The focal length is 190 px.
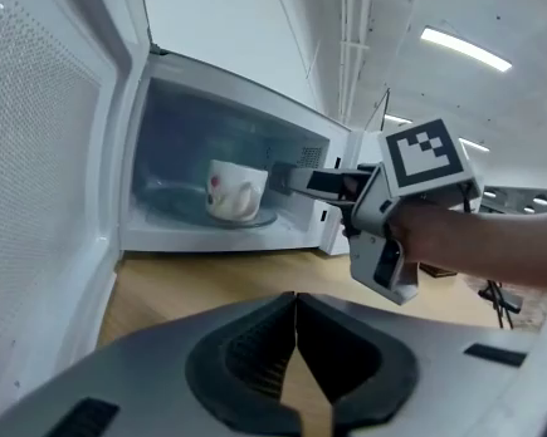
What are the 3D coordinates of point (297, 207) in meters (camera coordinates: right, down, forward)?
(0.048, -0.021, 0.380)

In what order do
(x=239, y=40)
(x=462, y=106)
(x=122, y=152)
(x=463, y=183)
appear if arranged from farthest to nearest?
(x=462, y=106) > (x=239, y=40) > (x=122, y=152) > (x=463, y=183)

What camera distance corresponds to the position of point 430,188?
0.11 meters

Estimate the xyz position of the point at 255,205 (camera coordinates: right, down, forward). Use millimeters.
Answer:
(-29, -21, 308)

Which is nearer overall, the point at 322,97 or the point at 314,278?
the point at 314,278

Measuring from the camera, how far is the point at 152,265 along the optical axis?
23.5 centimetres

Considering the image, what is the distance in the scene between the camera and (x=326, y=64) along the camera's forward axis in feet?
8.80

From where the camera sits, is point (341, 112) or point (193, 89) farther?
point (341, 112)

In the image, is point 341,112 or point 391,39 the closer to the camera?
point 391,39

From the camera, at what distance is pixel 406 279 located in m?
0.17

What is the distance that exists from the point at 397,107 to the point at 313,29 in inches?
164.92

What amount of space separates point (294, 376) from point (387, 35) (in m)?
4.43

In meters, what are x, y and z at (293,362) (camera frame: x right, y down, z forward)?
(0.015, 0.133, 0.154)

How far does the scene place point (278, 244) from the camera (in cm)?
33.0

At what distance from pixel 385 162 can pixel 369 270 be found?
9.8cm

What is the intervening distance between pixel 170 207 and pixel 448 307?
517 millimetres

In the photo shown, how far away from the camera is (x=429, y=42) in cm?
176.6

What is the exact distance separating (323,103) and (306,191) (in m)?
4.26

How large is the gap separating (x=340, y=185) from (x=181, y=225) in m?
0.22

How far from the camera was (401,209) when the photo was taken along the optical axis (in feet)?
0.48

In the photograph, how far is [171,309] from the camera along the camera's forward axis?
179 mm

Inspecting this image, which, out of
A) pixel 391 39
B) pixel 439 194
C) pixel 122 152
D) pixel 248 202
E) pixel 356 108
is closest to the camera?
pixel 439 194

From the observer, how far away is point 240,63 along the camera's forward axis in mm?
887
